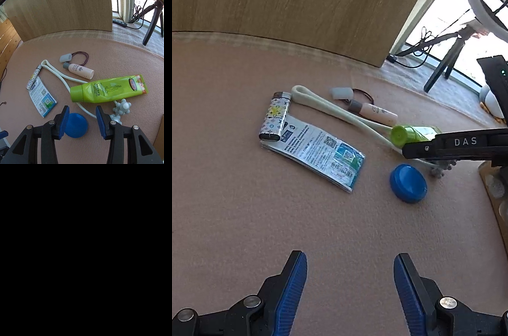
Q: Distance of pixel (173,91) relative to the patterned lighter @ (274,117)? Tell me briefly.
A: Best guess: 148 millimeters.
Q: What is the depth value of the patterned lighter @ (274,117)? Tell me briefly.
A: About 247 millimeters.
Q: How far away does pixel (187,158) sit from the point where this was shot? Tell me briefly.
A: Somewhere near 196 millimeters.
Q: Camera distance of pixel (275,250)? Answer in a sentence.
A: It's about 183 millimeters away.
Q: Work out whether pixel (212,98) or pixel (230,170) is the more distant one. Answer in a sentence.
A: Pixel (212,98) is further.
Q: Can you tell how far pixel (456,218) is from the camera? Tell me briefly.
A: 287 millimeters from the camera.
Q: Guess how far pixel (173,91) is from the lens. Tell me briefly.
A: Maybe 232 millimeters.
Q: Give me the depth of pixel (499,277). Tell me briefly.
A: 261 millimeters from the camera.
